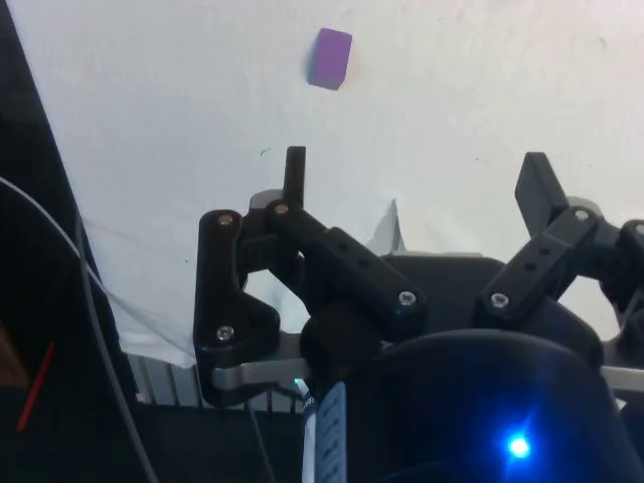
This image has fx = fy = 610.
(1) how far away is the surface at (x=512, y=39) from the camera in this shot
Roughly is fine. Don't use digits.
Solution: twenty-two inches
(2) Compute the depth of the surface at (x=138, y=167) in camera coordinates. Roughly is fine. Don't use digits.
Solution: twenty-seven inches
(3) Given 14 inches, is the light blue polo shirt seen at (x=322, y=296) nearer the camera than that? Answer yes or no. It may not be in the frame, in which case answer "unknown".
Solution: unknown
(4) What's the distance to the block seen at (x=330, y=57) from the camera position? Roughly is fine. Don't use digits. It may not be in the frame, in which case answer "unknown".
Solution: twenty-one inches
